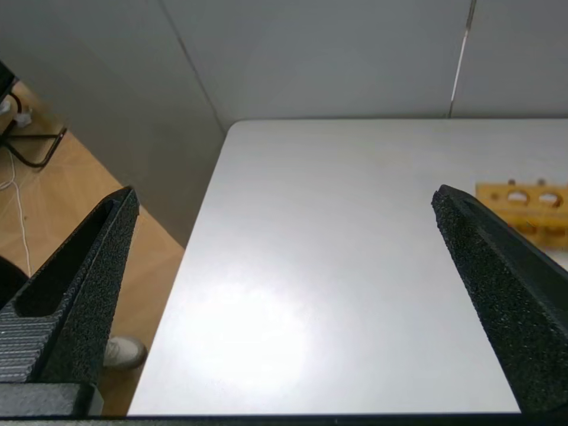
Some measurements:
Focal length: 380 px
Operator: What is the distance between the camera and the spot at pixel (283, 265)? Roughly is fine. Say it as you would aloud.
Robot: fifty-six centimetres
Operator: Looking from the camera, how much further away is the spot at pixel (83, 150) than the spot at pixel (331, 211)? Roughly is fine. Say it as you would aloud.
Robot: one hundred sixty-seven centimetres
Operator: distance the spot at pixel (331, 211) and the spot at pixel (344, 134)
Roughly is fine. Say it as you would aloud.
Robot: sixteen centimetres
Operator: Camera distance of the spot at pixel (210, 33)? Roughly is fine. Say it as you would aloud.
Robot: fifty-six centimetres
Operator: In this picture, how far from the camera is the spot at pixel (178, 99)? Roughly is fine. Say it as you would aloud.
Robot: seventy-one centimetres
